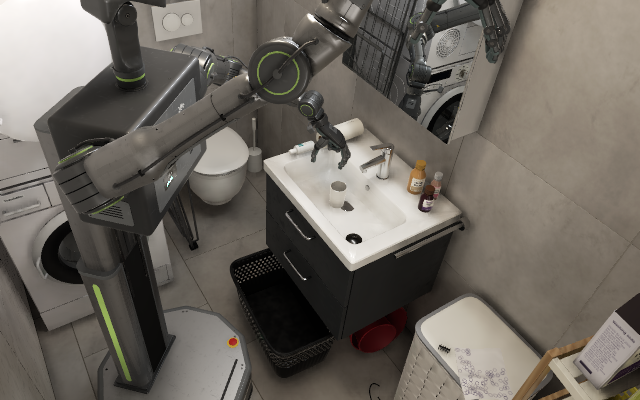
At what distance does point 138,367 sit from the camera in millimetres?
1795

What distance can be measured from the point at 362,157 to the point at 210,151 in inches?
38.90

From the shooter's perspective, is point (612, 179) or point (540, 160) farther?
point (540, 160)

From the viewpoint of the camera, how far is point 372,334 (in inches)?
95.71

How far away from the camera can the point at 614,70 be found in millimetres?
1239

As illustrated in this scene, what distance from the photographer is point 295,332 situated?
2.419 m

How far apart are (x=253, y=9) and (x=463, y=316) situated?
6.323 ft

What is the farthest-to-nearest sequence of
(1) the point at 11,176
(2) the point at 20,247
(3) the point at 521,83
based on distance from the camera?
(2) the point at 20,247, (1) the point at 11,176, (3) the point at 521,83

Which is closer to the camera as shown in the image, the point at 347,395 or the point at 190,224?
the point at 347,395

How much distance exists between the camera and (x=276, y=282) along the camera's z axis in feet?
8.552

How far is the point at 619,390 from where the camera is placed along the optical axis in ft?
3.674

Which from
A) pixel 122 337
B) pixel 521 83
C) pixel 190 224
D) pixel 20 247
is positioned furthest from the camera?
pixel 190 224

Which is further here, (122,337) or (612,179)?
(122,337)

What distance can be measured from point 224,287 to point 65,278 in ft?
2.470

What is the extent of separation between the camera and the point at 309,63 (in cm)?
82.1

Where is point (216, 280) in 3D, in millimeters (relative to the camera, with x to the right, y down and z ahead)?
(-538, 419, 2611)

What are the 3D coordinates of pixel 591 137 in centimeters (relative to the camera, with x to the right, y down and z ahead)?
(72.8, -16.8, 134.6)

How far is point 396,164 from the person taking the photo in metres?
2.047

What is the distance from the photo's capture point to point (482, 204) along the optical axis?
1.772 metres

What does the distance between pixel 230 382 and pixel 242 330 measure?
0.473m

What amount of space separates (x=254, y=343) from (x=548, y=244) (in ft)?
4.580

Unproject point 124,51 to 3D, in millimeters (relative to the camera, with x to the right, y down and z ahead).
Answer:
(-403, -306, 1036)

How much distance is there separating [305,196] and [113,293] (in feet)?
2.400
